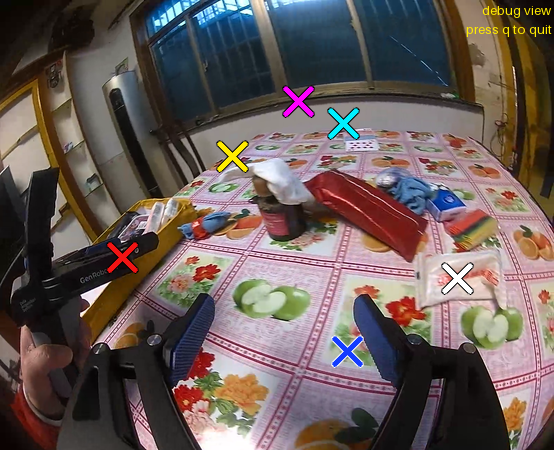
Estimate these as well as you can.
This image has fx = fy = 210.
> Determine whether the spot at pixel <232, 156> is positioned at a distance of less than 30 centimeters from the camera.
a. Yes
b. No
b. No
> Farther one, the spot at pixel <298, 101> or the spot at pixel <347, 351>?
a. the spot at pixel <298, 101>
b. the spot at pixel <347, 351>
a. the spot at pixel <298, 101>
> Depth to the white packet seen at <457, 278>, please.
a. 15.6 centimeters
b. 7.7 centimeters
a. 15.6 centimeters
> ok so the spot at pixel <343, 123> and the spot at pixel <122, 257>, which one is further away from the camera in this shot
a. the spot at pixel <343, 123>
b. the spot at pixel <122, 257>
a. the spot at pixel <343, 123>
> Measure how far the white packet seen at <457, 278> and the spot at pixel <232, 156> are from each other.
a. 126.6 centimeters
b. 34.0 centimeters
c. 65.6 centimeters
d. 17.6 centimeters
c. 65.6 centimeters
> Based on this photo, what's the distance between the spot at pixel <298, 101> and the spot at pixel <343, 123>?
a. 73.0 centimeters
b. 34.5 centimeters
b. 34.5 centimeters
